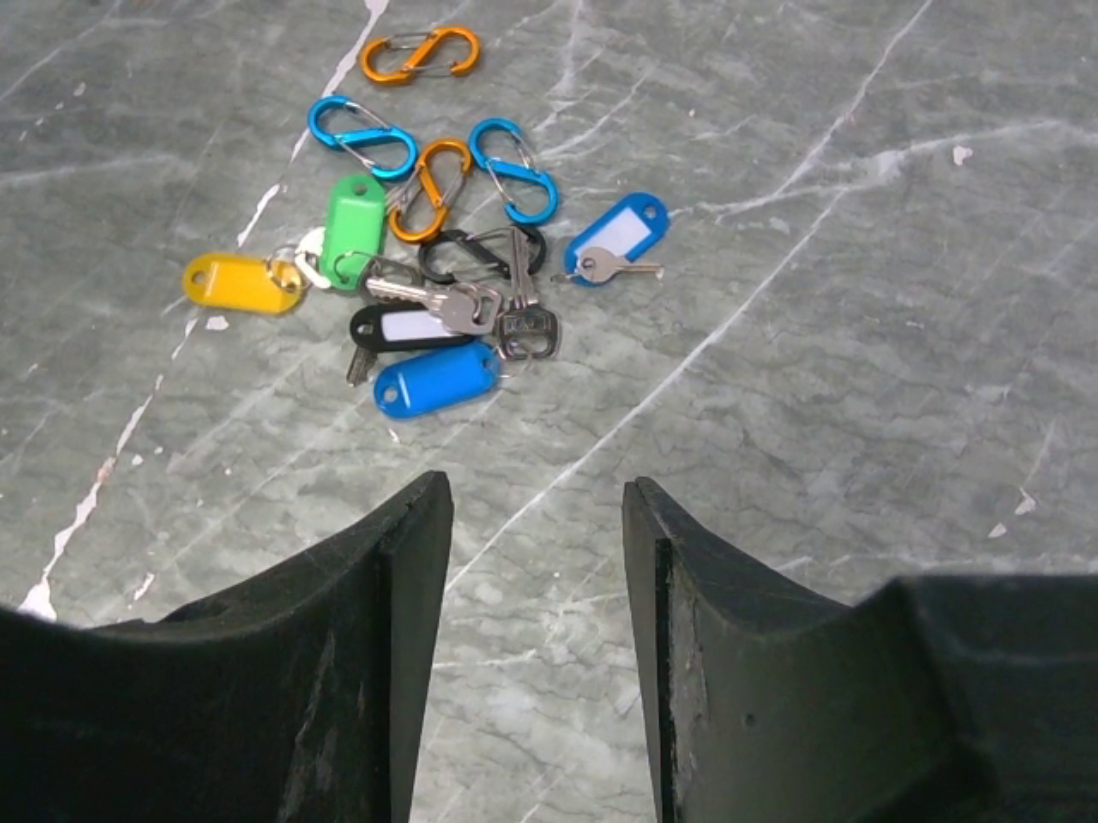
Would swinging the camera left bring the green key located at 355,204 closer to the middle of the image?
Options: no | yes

yes

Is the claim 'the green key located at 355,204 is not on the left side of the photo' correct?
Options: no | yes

no

